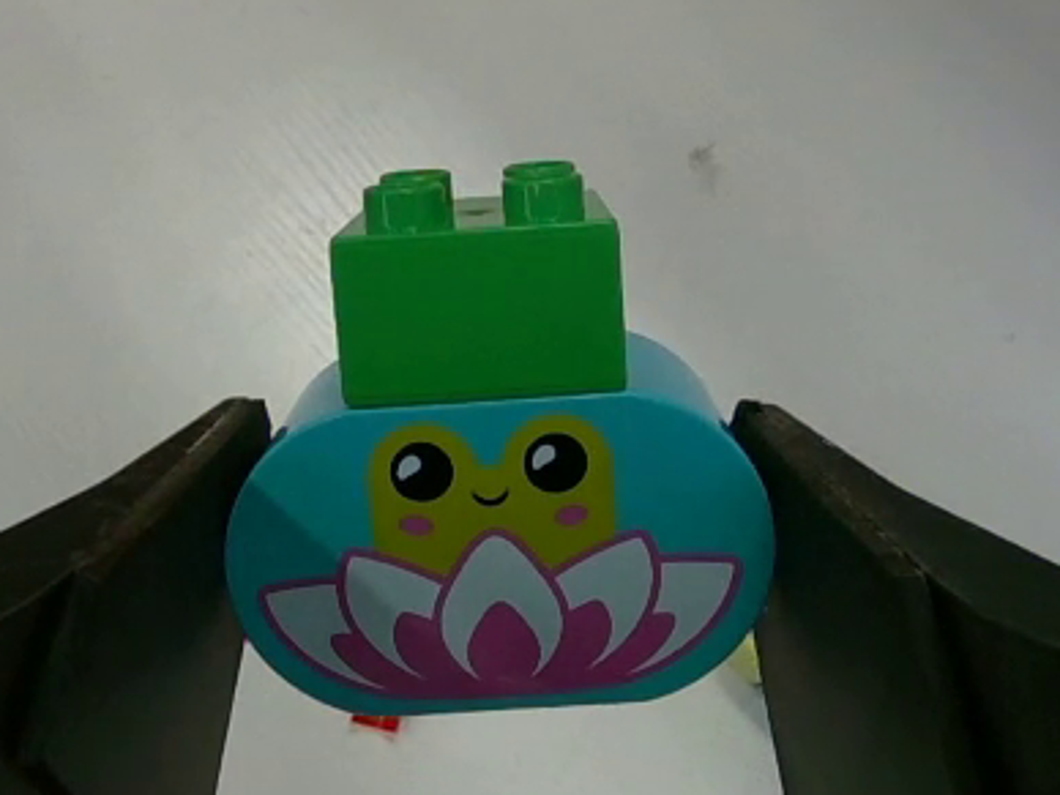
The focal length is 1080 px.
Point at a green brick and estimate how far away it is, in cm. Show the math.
Pixel: (471, 299)
Opposite edges: (336, 292), (619, 273)
Size in the image = √((619 - 336)² + (292 - 273)²) = 284 px
True size ≈ 3.1 cm
Distance from the camera = focal length · true size / size in the image = 1080 · 3.1 / 284 = 11.8 cm
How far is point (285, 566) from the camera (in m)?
0.121
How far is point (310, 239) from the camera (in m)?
0.421
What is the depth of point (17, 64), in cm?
44.2
